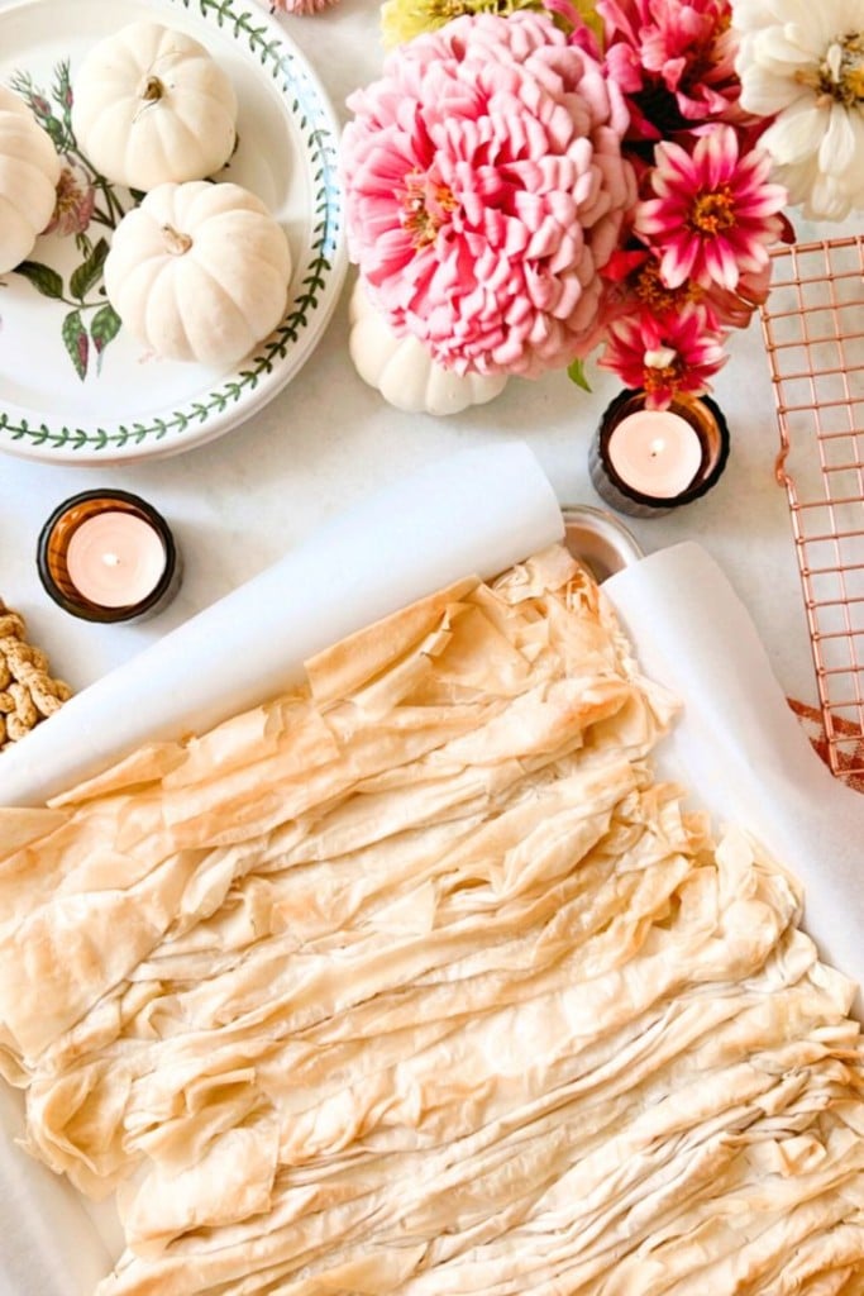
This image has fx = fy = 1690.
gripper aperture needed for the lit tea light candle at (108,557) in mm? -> Approximately 56 mm.
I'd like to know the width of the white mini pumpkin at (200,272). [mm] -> Approximately 76 mm.
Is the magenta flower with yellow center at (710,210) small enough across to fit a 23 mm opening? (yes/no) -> No.
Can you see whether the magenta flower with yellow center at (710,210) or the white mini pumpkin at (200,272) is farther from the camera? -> The white mini pumpkin.
